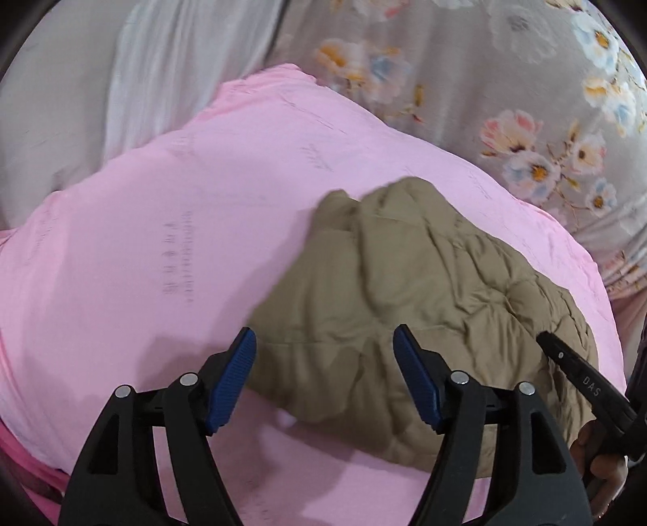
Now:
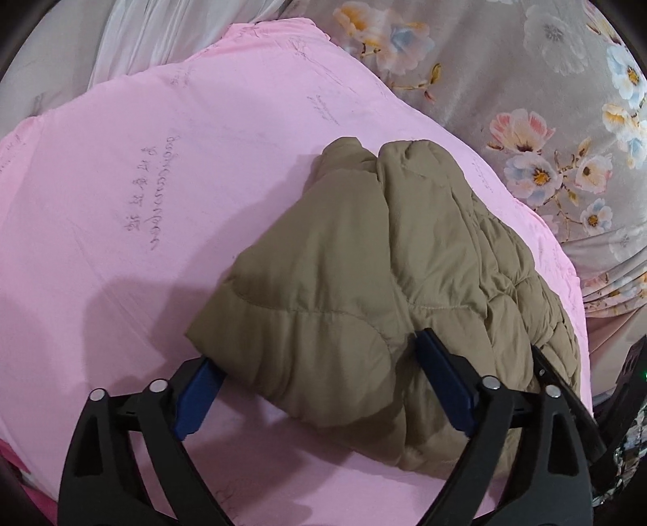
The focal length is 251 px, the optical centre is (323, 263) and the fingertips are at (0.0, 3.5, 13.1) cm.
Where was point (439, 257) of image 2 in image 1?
[410, 291]
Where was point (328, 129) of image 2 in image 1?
[322, 178]
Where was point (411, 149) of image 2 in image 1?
[387, 195]
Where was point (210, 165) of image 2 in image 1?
[223, 233]
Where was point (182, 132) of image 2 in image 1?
[194, 204]
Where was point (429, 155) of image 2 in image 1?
[404, 196]
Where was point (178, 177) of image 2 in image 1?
[199, 246]
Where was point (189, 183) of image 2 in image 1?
[209, 251]
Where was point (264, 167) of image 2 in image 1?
[268, 228]
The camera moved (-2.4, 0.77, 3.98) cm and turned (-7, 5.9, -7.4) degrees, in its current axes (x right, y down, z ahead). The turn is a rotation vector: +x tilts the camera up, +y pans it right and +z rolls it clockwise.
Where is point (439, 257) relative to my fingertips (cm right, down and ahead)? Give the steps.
Same point in image 1: (410, 291)
Lens distortion: too large to triangulate
Depth ≈ 11.9 cm
Right of the camera ≈ 5.9 cm
Down from the camera ≈ -0.3 cm
Offset = (right, down, depth) − fingertips = (5.9, -0.3, 11.9) − (0.0, 3.5, 13.1) = (5.9, -3.8, -1.2) cm
If I closed now, would that point be between the fingertips? no
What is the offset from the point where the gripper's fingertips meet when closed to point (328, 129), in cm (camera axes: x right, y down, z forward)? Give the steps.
Same point in image 1: (322, 178)
Lens distortion: large, but it mostly cancels out here
Corrected for the turn = (322, 178) rotated by (7, -5.9, 7.4) degrees = (309, 141)
Parallax in x = 309 − 328 = -19 px
Pixels from centre = 309 − 323 = -14 px
Depth = (focal length × move right − pixels from centre × move ahead) ÷ parallax = (251 × (-2.4) − (-14) × 3.98) ÷ (-19) = (-602.4 − (-55.72)) ÷ (-19) = -546.68 ÷ (-19) = 28.8 cm
Right of the camera ≈ 0.5 cm
Down from the camera ≈ -17.1 cm
Offset = (right, down, depth) − fingertips = (0.5, -17.1, 28.8) − (0.0, 3.5, 13.1) = (0.5, -20.6, 15.7) cm
If I closed now, would that point be between the fingertips? no
